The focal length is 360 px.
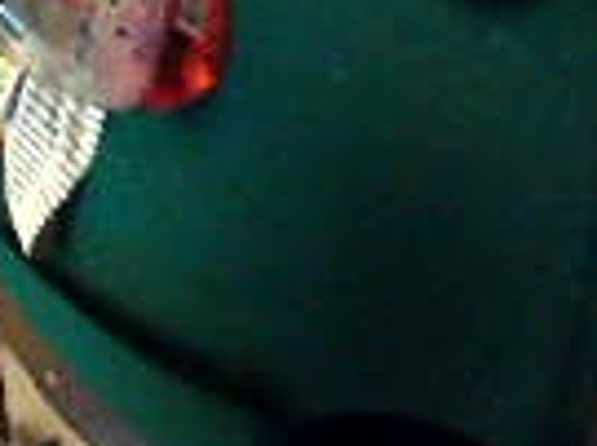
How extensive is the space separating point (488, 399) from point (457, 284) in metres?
0.058

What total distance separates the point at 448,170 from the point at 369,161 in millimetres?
36

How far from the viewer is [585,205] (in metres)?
0.115

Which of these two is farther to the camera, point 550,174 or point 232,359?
point 232,359

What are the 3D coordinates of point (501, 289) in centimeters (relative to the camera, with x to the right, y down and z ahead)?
(8.3, 3.1, 13.4)

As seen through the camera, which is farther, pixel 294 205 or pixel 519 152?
pixel 294 205

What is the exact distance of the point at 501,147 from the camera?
0.434 ft

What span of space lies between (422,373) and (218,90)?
7.26 inches

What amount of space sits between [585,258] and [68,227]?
0.356 m

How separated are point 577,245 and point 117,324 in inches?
11.25

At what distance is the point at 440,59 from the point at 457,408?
6.41 inches

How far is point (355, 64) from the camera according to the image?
161 mm

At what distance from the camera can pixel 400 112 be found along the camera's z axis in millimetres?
152

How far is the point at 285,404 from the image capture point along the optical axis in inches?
7.30

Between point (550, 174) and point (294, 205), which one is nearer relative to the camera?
point (550, 174)

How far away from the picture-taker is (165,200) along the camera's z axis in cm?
22.0

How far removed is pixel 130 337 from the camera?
0.225 metres

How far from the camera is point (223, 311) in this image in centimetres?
20.1

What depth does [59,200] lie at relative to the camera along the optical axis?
0.267m

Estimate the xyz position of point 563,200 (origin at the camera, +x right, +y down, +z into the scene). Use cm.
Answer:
(10.7, -0.6, 12.0)

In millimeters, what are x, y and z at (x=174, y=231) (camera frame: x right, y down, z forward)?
(-76, 7, 217)
